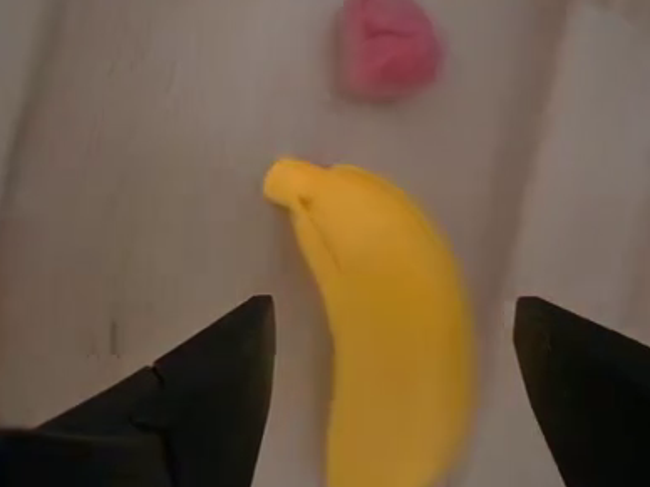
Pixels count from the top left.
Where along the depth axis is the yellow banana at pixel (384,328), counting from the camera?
133 millimetres
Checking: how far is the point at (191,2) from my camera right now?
134 millimetres
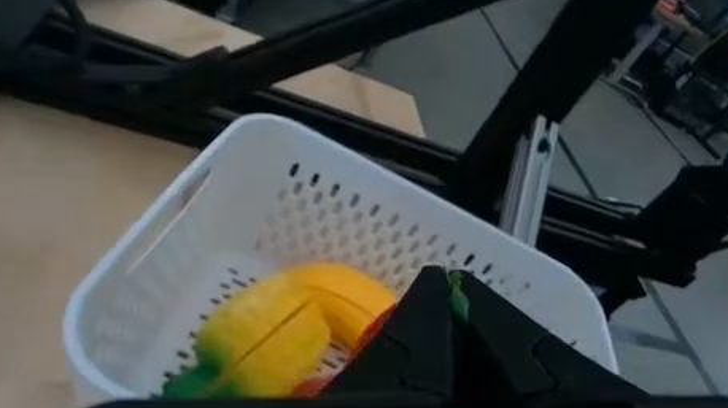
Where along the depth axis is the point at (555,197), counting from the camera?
459 millimetres
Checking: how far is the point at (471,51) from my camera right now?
2916 millimetres
